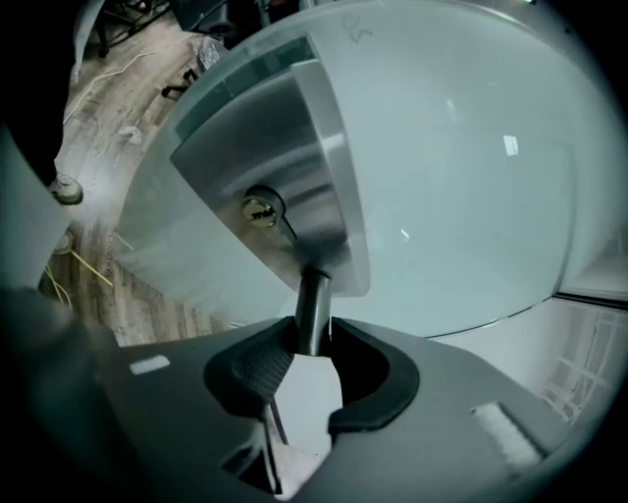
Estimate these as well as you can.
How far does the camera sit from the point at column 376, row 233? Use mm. 262
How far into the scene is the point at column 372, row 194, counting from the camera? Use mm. 218
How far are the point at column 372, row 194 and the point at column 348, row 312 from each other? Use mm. 410
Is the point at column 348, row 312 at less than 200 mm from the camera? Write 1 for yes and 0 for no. 0
